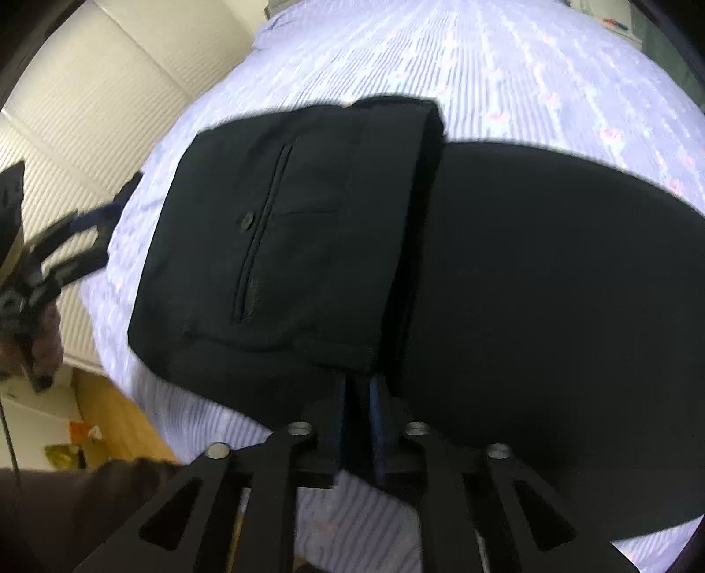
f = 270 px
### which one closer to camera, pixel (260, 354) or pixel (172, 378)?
pixel (260, 354)

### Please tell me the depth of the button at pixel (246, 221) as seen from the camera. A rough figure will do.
201 mm

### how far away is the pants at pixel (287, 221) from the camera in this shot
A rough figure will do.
183 mm

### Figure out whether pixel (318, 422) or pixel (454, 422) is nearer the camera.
pixel (318, 422)

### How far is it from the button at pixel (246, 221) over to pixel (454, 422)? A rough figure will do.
203 mm

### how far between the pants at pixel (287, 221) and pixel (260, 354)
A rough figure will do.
94 mm

